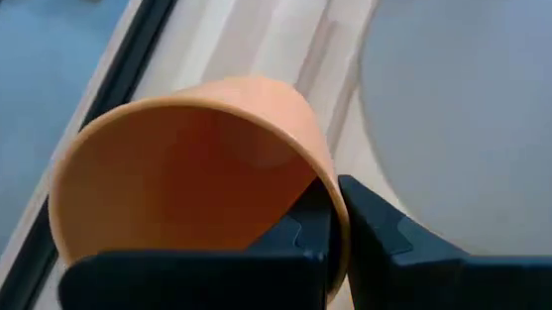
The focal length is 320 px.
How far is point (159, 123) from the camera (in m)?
0.112
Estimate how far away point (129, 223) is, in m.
0.108
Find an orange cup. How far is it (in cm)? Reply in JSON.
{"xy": [185, 171], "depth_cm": 13.6}
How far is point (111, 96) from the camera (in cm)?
29.1
